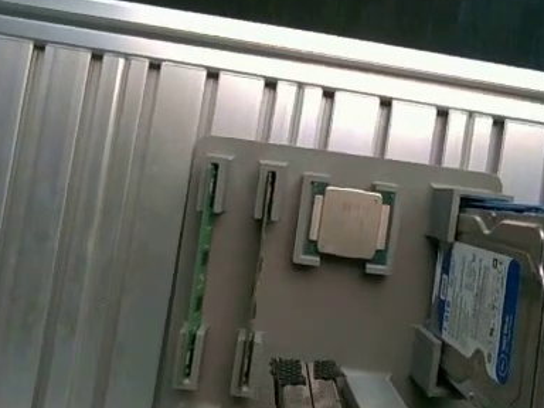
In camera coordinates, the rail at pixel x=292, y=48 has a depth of 14.7 inches.
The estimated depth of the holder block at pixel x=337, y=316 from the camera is 14.7 inches.
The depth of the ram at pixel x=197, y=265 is 13.7 inches.
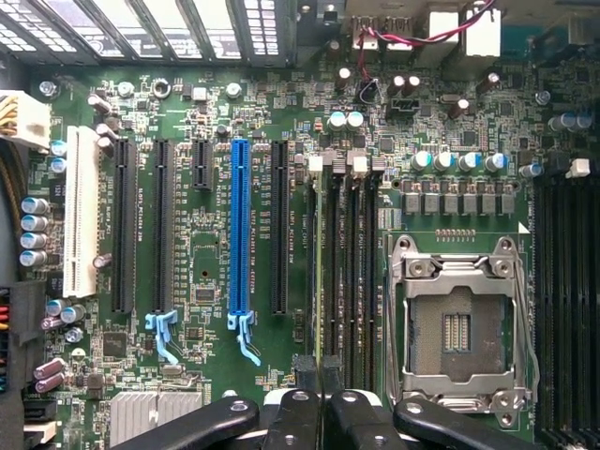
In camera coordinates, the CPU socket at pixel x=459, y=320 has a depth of 7.7 inches.
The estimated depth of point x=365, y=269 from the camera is 7.8 inches.
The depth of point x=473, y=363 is 7.7 inches.
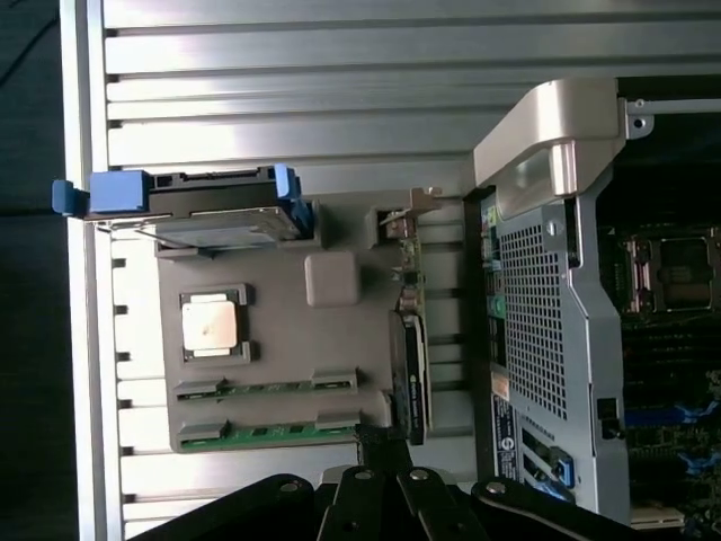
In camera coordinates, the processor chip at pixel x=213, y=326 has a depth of 13.9 inches.
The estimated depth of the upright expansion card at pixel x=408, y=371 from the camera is 11.8 inches.
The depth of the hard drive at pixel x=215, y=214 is 9.0 inches.
